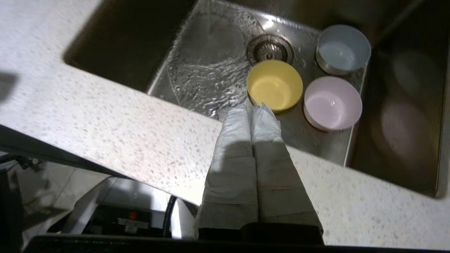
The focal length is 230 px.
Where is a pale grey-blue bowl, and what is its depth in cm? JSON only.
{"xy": [342, 49], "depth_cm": 53.4}
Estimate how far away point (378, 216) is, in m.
0.236
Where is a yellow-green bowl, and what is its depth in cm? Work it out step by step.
Position in the image: (274, 84)
Opposite edges: (247, 74), (301, 96)
Span in the image = √((301 − 247)² + (96 − 74)²) = 58 px
True span ≈ 12.3 cm
Distance from the camera = focal length × true span / span in the image = 230 × 12.3 / 58 = 48.8 cm
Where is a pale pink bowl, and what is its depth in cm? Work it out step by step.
Position in the image: (332, 102)
Opposite edges: (303, 103), (361, 103)
Span in the image = 361 − 303 = 58 px
True span ≈ 11.6 cm
Distance from the camera = focal length × true span / span in the image = 230 × 11.6 / 58 = 46.0 cm
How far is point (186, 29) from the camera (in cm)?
57.3
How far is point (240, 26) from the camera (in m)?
0.574
